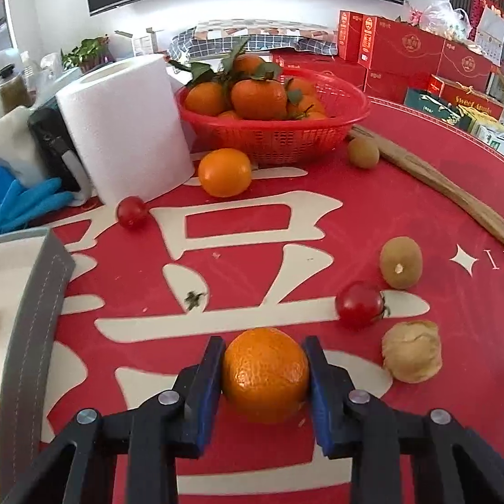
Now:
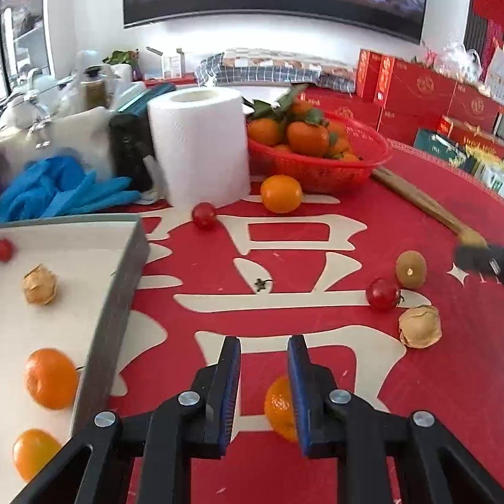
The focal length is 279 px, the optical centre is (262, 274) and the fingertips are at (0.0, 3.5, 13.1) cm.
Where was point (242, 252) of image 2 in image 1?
[175, 256]
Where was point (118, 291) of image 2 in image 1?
[28, 323]
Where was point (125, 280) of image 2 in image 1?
[38, 308]
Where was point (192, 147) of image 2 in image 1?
[108, 132]
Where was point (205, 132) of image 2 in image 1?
[118, 112]
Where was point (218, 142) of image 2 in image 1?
[140, 121]
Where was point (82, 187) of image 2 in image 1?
[7, 200]
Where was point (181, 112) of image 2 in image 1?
[86, 96]
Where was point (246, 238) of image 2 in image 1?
[181, 235]
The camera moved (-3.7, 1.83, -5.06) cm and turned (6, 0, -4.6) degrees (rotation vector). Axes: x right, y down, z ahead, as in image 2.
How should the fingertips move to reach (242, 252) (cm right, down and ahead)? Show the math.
Same point in image 1: (175, 256)
Lens distortion: small
With the camera's turn undone = (175, 256) rotated by (-6, 0, 4.6) degrees = (176, 278)
Shift in x = 176 - 242 = -66 px
Pixels from centre = 176 - 262 = -86 px
Depth = (focal length * move right - pixels from centre * move ahead) / shift = (279 * (-3.7) - (-86) * (-5.06)) / (-66) = (-1032.3 - 435.16) / (-66) = -1467.46 / (-66) = 22.2 cm
Right of the camera = (x - centre x) * depth / focal length = (242 - 262) * 22.2 / 279 = -1.6 cm
Down from the camera = (y - centre y) * depth / focal length = (252 - 274) * 22.2 / 279 = -1.8 cm
Offset = (right, down, depth) - fingertips = (-1.6, -1.8, 22.2) - (0.0, 3.5, 13.1) = (-1.6, -5.3, 9.1) cm
Would closing now pinch that exact spot? no
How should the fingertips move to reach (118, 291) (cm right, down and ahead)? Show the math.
Same point in image 1: (28, 323)
Lens distortion: too large to triangulate
Depth by eye: about 15.2 cm
Right of the camera: about -8.7 cm
Down from the camera: about 1.0 cm
Offset = (right, down, depth) - fingertips = (-8.7, 1.0, 15.2) - (0.0, 3.5, 13.1) = (-8.7, -2.5, 2.1) cm
Would closing now pinch that exact spot? no
